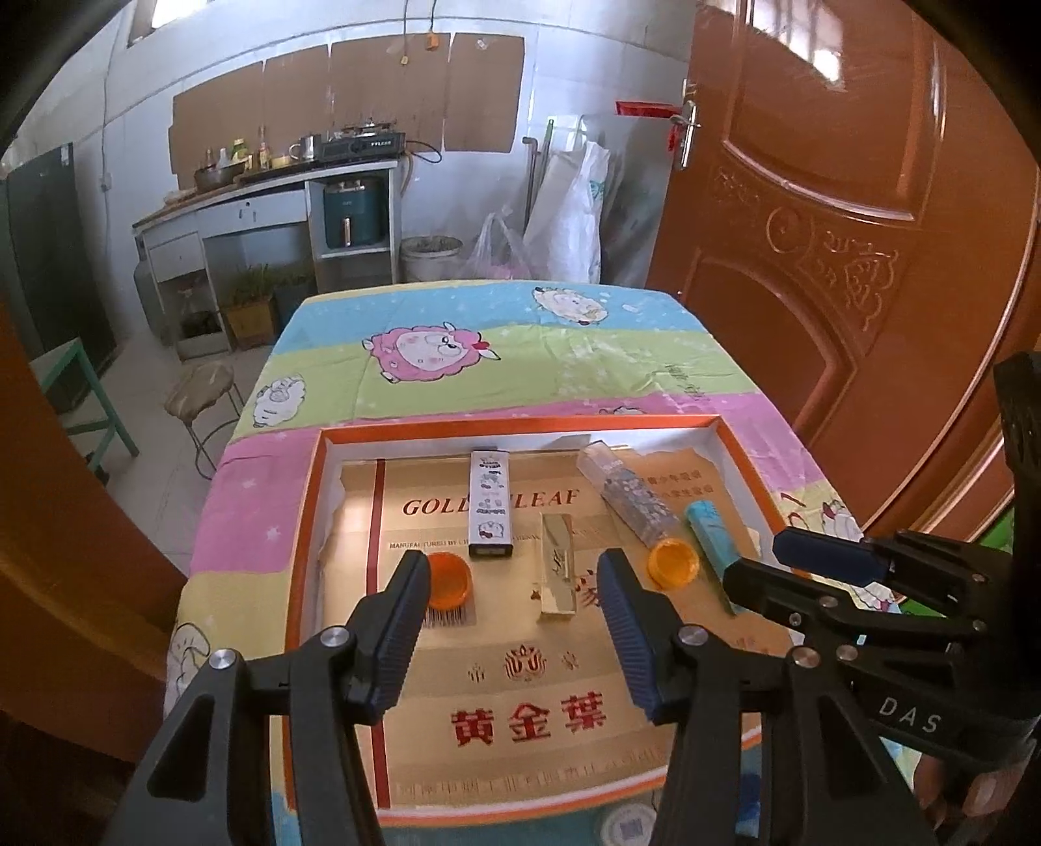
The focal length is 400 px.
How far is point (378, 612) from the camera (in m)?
0.09
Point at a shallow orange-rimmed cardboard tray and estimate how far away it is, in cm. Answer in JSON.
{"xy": [306, 521], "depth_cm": 20.1}
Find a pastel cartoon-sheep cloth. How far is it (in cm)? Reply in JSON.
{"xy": [521, 352], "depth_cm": 38.2}
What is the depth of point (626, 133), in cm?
134.3
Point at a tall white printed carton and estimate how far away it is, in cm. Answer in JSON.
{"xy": [492, 505], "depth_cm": 23.4}
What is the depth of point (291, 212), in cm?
110.9
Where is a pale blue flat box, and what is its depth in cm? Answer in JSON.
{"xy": [716, 541], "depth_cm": 22.8}
